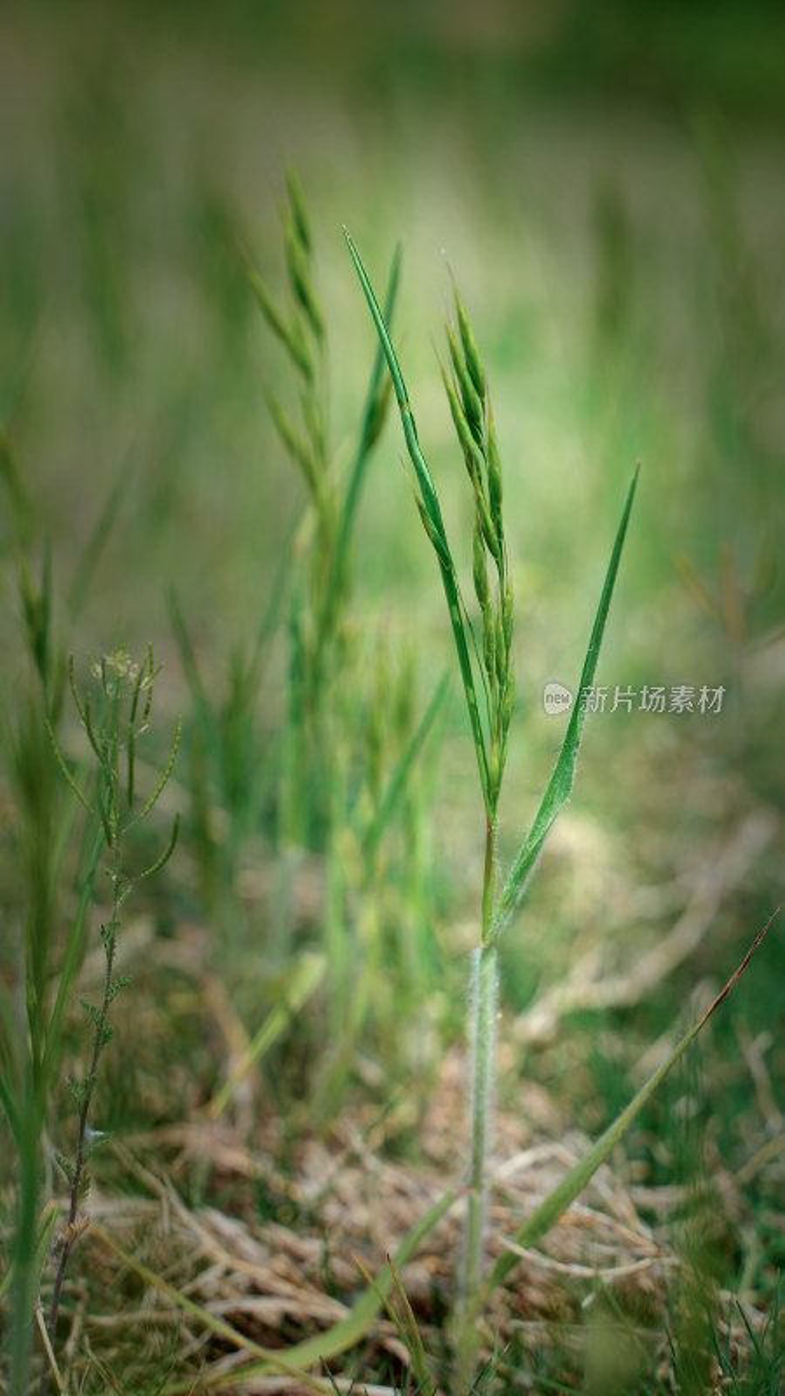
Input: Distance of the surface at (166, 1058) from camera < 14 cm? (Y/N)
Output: N
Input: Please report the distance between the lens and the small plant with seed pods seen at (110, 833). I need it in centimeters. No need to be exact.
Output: Somewhere near 21 cm.
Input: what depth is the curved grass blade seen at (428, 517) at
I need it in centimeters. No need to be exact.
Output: Close to 21 cm.
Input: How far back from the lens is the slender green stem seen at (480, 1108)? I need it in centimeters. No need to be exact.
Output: The slender green stem seen at (480, 1108) sits about 22 cm away.
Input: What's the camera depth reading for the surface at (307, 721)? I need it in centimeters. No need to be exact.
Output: 29 cm or so.
